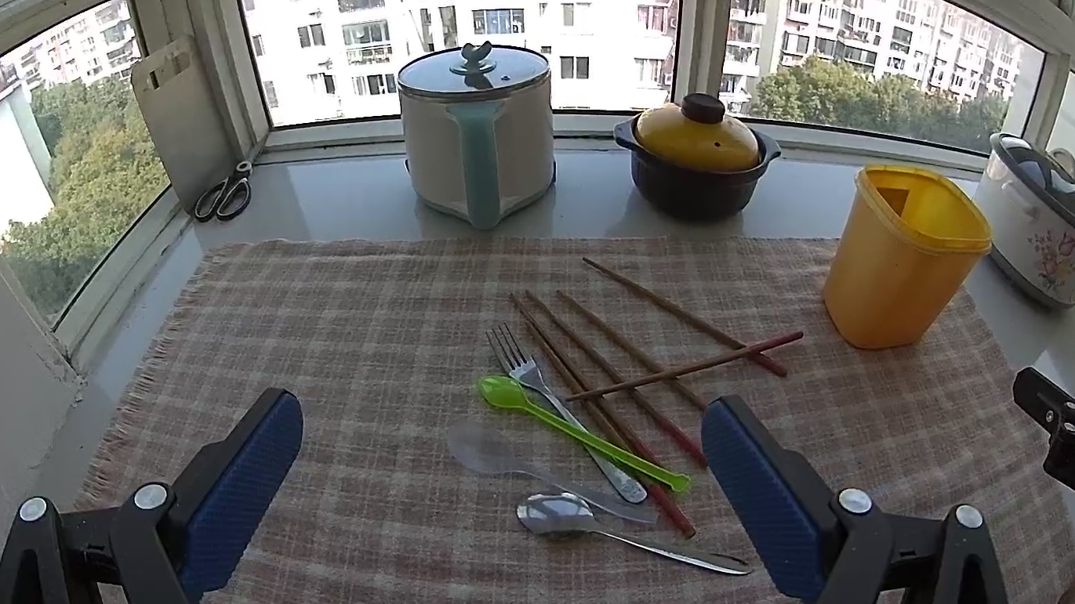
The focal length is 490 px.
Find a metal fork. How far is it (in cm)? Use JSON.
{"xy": [504, 345], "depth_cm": 39.2}
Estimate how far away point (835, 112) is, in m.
0.623
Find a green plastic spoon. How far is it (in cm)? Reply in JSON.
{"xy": [500, 392], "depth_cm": 35.3}
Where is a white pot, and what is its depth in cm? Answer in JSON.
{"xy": [478, 130], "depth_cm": 42.3}
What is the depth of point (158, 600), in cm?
4.2
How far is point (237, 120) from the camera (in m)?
0.647
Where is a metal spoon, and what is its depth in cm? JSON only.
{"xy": [557, 515], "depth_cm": 28.1}
